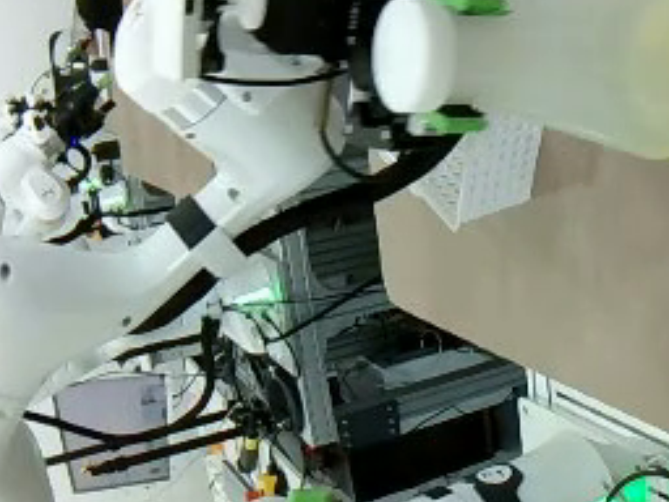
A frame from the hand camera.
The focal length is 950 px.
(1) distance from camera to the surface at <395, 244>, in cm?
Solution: 102.5 centimeters
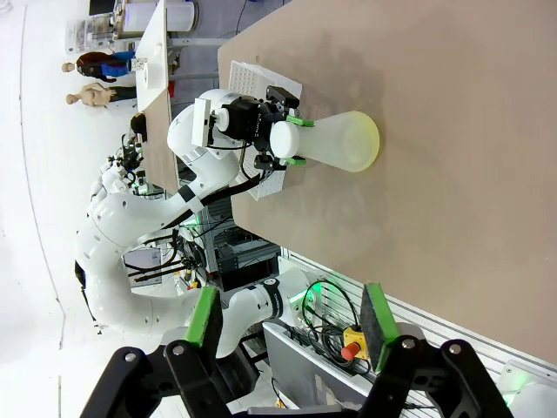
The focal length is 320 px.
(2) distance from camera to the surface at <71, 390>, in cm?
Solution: 270.8 centimeters
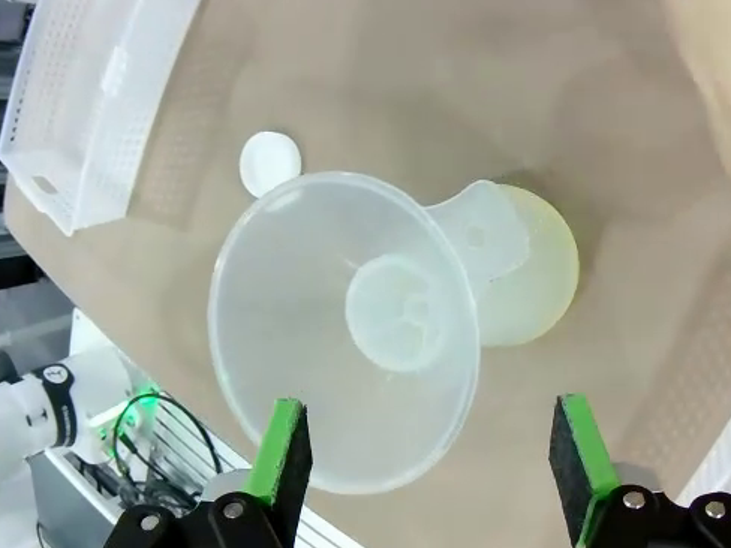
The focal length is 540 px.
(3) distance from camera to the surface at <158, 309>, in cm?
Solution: 52.4 centimeters
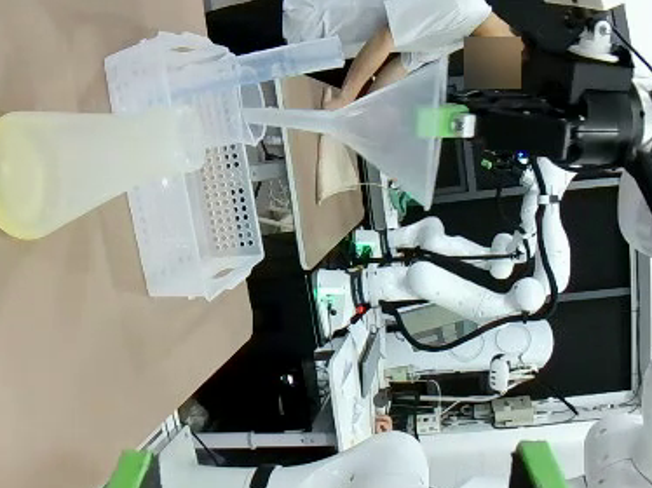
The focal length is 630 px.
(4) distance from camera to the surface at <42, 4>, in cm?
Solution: 52.0 centimeters
